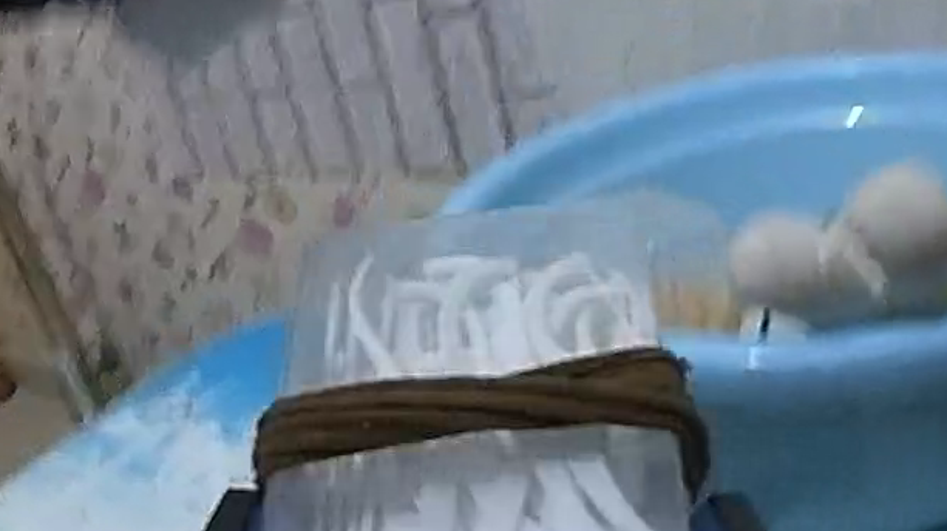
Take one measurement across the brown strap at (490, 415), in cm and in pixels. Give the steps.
Real size ≈ 5.5 cm
Edges: (268, 408), (704, 422)
Apparent size = sqrt((704 - 268)^2 + (422 - 408)^2) = 436 px
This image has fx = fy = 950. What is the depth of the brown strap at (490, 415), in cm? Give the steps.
Depth = focal length * real size / apparent size = 950 * 5.5 / 436 = 12.0 cm
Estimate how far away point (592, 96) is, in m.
0.919
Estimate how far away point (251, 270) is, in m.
1.336
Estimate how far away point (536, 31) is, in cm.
91.6
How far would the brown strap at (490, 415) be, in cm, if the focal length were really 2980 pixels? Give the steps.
Depth = focal length * real size / apparent size = 2980 * 5.5 / 436 = 37.6 cm
